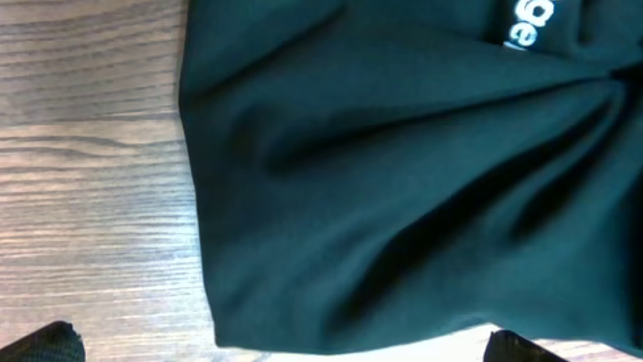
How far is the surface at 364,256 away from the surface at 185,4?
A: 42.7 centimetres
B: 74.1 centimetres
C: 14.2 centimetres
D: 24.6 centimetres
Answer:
C
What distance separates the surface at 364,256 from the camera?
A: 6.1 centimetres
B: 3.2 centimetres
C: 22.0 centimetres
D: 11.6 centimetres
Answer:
C
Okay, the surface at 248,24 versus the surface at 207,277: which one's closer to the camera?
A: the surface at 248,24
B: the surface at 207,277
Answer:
A
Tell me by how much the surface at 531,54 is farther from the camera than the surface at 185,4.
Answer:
2.5 centimetres
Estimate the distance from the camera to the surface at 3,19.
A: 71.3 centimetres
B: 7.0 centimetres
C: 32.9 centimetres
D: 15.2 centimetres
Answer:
D
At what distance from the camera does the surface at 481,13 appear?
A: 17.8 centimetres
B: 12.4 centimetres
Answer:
A
